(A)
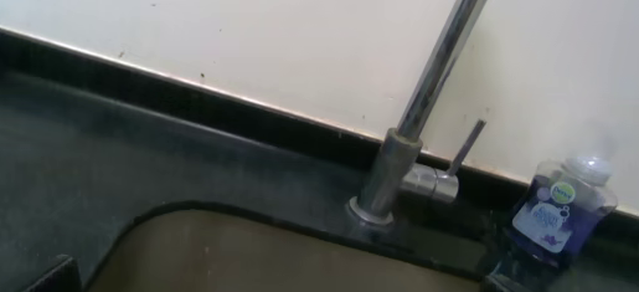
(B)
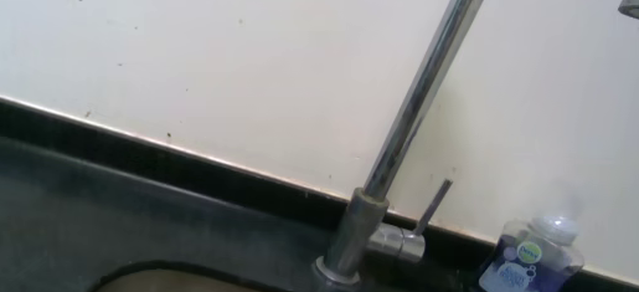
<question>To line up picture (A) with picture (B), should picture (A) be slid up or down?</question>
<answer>down</answer>
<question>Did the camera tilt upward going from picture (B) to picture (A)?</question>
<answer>no</answer>
